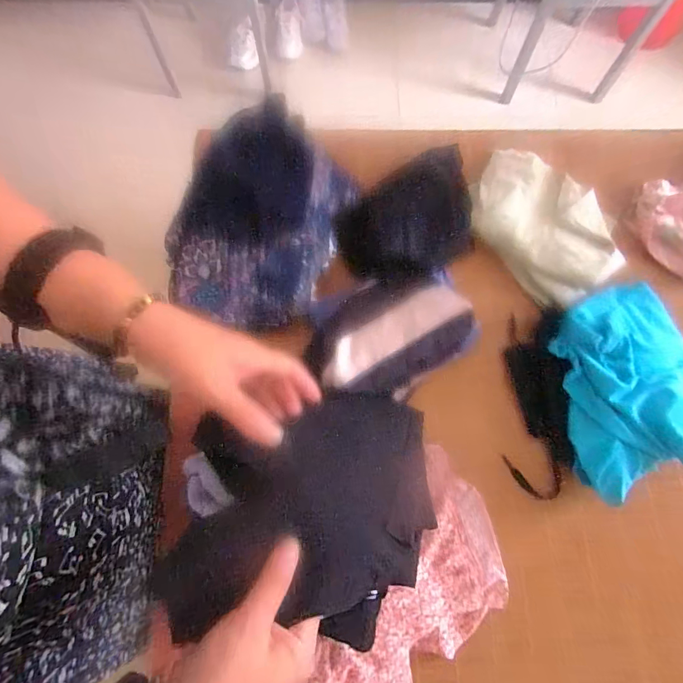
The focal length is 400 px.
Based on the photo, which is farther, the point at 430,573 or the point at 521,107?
the point at 521,107

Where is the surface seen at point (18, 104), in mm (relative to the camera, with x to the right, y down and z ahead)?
(-1292, -946, 1581)

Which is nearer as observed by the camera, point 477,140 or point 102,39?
point 477,140

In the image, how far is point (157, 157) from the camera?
170.1cm

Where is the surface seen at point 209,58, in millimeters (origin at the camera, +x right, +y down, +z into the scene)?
(-526, -1126, 1572)

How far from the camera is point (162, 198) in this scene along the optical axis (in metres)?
1.73

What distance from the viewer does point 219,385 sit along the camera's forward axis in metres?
0.26

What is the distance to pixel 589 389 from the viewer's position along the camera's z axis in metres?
0.59

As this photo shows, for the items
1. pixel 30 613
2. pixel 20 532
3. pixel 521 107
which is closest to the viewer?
pixel 20 532

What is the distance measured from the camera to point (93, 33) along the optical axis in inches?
59.82

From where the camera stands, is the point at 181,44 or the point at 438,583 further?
the point at 181,44

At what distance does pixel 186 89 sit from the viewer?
5.346 feet

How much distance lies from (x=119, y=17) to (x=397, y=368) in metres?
1.81

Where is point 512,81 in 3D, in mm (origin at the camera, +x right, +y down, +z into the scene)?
(615, -932, 1419)

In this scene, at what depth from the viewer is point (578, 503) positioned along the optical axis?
1.965ft

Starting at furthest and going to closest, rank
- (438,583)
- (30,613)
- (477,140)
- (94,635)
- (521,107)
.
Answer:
(521,107)
(477,140)
(438,583)
(94,635)
(30,613)

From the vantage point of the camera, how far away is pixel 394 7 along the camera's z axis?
1.61 meters

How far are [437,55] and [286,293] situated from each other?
147.2 centimetres

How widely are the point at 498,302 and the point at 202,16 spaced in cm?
158.1

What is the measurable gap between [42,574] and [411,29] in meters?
1.99

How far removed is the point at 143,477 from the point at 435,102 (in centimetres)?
166.4

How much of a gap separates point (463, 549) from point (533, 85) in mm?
1543

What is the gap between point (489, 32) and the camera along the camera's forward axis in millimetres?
1590
